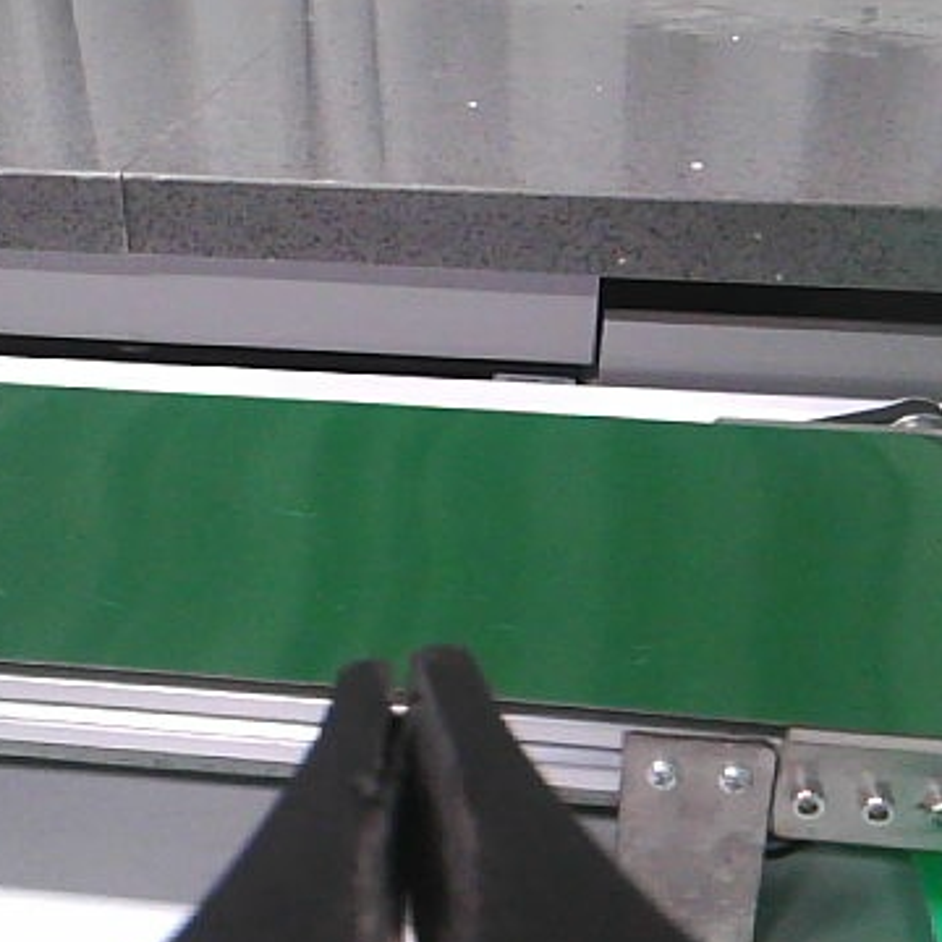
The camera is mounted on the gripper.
Looking down the gripper's axis, how far ahead of the tips is the metal bracket @ (694, 788)? Measure in inches.
=> Around 5.9 inches to go.
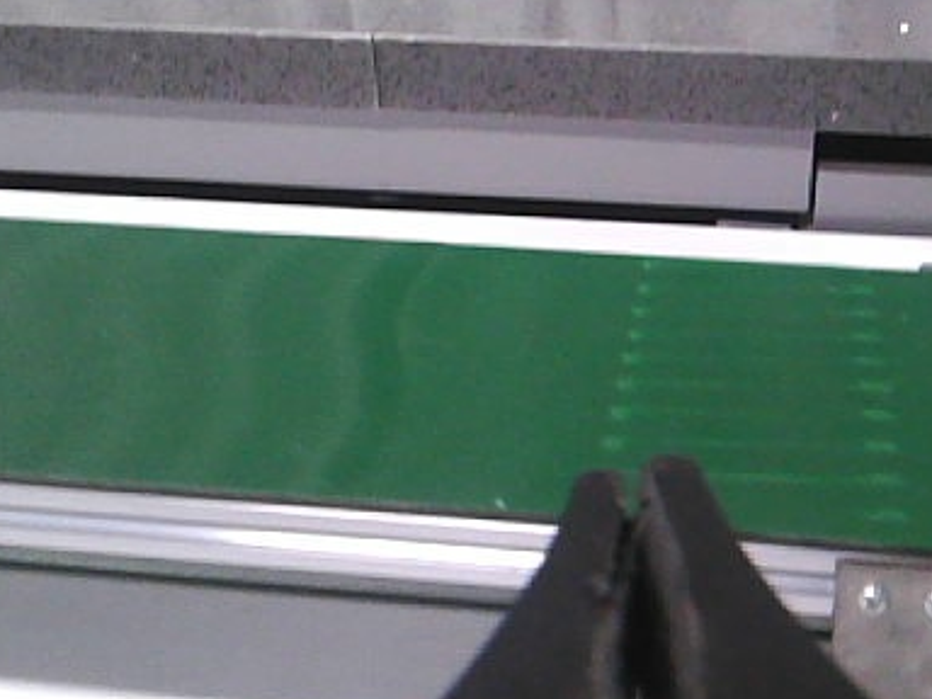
Looking down the gripper's axis, how far ahead of the tips is the metal bracket @ (904, 622)? Measure in inches.
=> Around 5.8 inches to go.
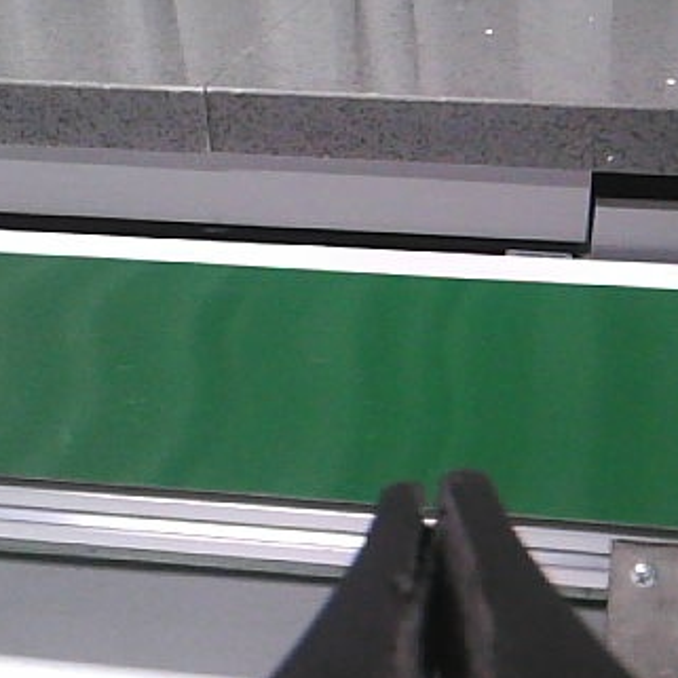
Looking down the gripper's axis, how far ahead of the tips is the metal bracket @ (668, 586)? Measure in inches.
=> Around 5.8 inches to go.
